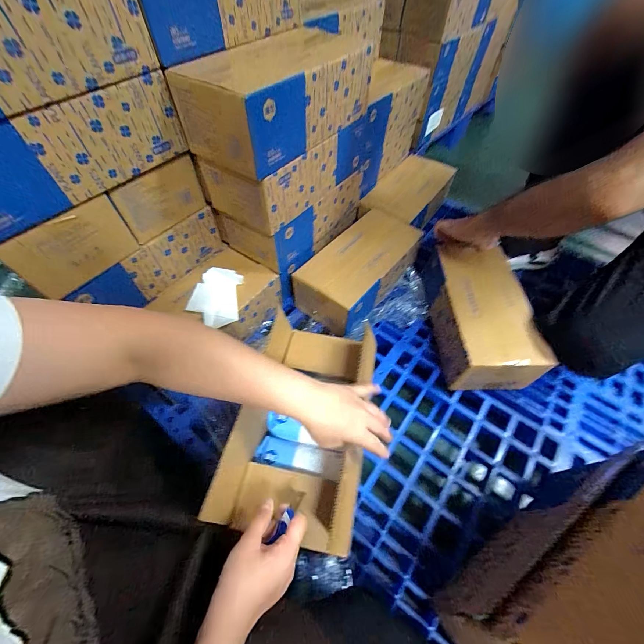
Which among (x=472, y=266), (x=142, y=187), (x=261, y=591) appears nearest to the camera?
(x=261, y=591)

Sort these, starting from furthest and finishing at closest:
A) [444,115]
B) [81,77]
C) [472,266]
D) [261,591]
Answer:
[444,115], [472,266], [81,77], [261,591]

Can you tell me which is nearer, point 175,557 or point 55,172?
point 175,557

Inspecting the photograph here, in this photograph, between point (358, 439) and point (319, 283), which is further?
point (319, 283)

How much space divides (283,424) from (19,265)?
44.6 centimetres

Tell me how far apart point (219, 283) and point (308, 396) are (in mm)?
402

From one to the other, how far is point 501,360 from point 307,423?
41.1 centimetres

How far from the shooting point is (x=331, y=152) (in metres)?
0.60

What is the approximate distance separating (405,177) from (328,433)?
0.83 meters

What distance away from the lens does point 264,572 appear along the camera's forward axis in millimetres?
309

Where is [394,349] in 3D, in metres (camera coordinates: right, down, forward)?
(0.174, 0.066, 0.707)

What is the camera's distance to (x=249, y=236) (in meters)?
0.64

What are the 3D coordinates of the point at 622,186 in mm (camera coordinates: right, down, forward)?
(358, -162, 352)

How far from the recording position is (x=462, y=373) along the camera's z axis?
1.956 feet

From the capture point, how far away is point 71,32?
1.101ft

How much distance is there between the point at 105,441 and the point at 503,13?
6.087ft

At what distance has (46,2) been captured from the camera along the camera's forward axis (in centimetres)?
31.2

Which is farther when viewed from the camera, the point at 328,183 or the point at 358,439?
the point at 328,183

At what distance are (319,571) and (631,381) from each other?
0.76 metres

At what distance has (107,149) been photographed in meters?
0.43

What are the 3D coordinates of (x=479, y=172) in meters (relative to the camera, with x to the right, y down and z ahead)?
(0.805, -0.764, 1.513)

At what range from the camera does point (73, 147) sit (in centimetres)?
39.7

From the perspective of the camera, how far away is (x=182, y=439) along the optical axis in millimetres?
578
